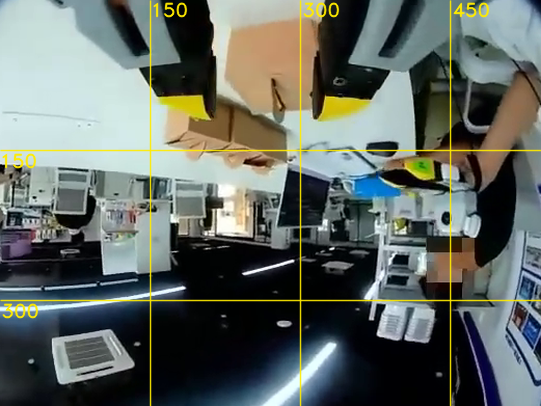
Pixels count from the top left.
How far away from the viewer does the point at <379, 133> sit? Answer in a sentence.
The depth of the point at <379, 133> is 50.5 centimetres.
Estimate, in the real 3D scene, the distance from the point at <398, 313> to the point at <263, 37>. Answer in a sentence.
The distance from the point at <398, 313> to the point at <263, 37> is 250.1 centimetres.
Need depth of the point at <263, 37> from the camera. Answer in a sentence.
As far as I can tell, the point at <263, 37> is 18.2 centimetres from the camera.
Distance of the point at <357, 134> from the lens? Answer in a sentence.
Looking through the camera, the point at <357, 134> is about 53.3 centimetres away.
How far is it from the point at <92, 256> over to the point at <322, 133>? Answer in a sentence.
The actual distance between the point at <92, 256> and the point at <322, 133> is close to 621.6 centimetres.
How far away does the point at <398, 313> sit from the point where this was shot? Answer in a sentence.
The point at <398, 313> sits 180.8 centimetres from the camera.
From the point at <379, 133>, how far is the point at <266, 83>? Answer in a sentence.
The distance separating the point at <379, 133> and the point at <266, 83> is roughly 41.8 centimetres.
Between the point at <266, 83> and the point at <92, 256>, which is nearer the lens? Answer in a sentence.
Checking the point at <92, 256> against the point at <266, 83>, the one with less depth is the point at <266, 83>.
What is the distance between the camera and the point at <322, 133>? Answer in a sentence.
From the viewpoint of this photo, the point at <322, 133> is 55.6 centimetres away.
